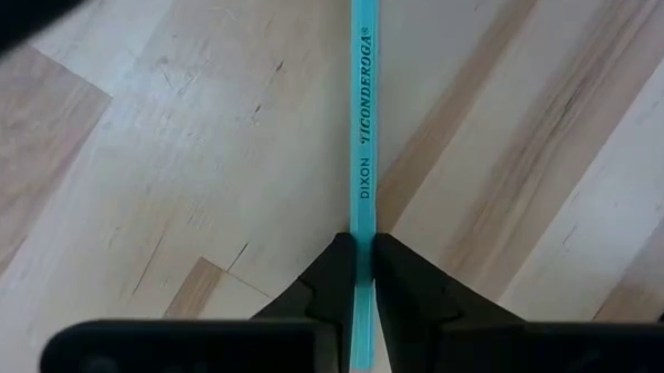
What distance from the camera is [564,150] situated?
3.56 inches

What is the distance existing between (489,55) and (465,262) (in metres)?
0.052

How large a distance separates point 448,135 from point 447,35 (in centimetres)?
2.3

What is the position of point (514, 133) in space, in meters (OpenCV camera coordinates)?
(0.045, -0.013, 0.089)

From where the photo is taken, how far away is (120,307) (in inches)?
3.42

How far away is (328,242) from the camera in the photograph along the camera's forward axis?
8.9 centimetres

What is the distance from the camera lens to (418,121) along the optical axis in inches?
3.42

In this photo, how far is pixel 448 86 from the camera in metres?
0.086

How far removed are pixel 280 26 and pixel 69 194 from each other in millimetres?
62

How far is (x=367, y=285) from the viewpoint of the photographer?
0.299 feet

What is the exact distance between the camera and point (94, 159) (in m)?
0.082

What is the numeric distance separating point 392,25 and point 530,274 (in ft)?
0.238

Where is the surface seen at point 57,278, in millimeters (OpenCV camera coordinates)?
(-65, 22, 85)

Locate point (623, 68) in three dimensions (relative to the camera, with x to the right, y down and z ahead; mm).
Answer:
(73, -30, 89)

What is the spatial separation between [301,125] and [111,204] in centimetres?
4.8

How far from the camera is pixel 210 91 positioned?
0.270 feet

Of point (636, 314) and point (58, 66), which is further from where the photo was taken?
point (636, 314)

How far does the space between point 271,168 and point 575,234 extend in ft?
0.264

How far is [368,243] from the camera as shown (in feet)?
0.301
